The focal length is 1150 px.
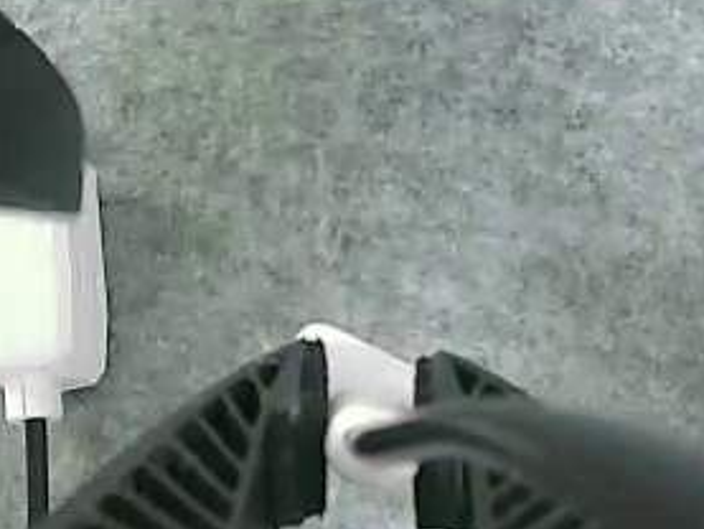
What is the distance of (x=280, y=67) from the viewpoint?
0.261 metres

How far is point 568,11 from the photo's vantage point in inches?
10.14

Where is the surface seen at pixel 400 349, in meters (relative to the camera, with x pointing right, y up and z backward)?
(0.010, -0.017, -0.239)

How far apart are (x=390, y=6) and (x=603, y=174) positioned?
0.063 m

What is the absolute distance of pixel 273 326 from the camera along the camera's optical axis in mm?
244

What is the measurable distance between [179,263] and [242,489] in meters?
0.141

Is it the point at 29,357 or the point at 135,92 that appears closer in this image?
the point at 29,357

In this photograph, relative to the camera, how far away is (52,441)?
24.3 centimetres

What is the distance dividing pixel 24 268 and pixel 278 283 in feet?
0.170

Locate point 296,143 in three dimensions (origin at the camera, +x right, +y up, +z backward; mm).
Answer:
(-12, 27, -255)

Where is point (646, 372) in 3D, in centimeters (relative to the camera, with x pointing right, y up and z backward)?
(5.9, -2.2, -23.2)

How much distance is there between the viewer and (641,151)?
0.246 m

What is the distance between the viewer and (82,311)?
0.765 ft

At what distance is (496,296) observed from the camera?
0.788 ft

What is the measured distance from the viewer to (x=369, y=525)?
0.755 ft

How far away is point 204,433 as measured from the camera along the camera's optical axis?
120mm

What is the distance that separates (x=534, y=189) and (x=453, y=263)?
2.4cm

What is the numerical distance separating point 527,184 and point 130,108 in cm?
9.1

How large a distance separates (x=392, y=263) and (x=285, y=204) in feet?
0.089
